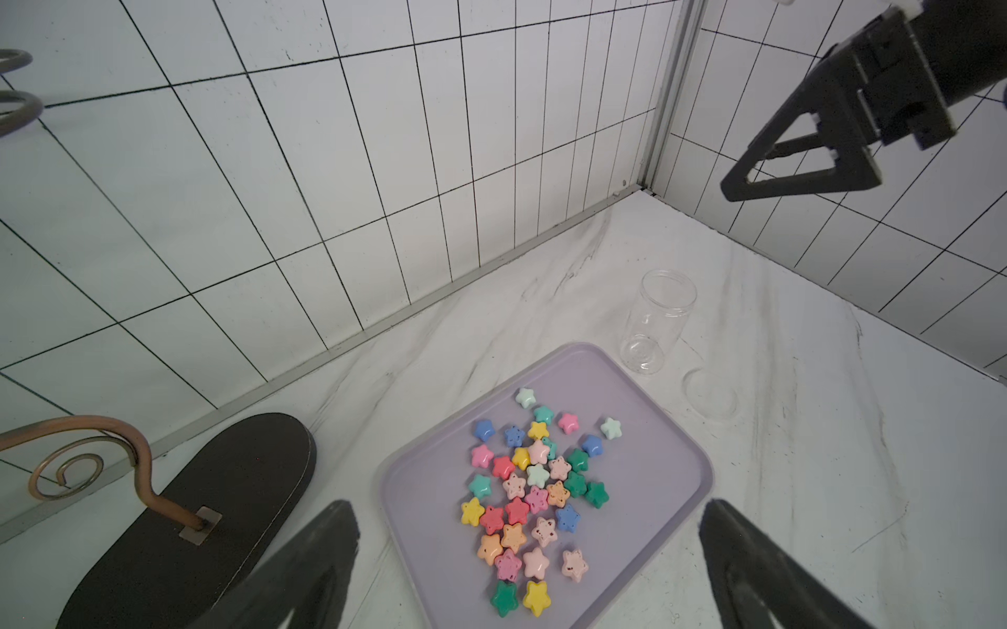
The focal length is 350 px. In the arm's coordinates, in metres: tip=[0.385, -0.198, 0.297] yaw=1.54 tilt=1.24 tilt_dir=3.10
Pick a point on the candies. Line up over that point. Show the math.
Candies: pixel (536, 491)
Where the gripper would land: (512, 628)
Gap right in the image ≈ 0.022 m
Gap up in the image ≈ 0.096 m
Image right, in the arm's axes = (cos(yaw), sin(yaw)) = (cos(1.54), sin(1.54)) = (0.031, 1.000)
Image up, in the arm's axes = (-sin(yaw), cos(yaw)) = (-1.000, 0.031)
Move = gap right × image right + gap up × image up = 0.022 × (0.031, 1.000) + 0.096 × (-1.000, 0.031) = (-0.095, 0.025) m
New position = tip + move = (0.385, -0.198) + (-0.095, 0.025) = (0.290, -0.173) m
Length of the move = √((-0.095)² + 0.025²) = 0.098 m
Already lined up (within 0.02 m)? 0.098 ≥ 0.02, so no
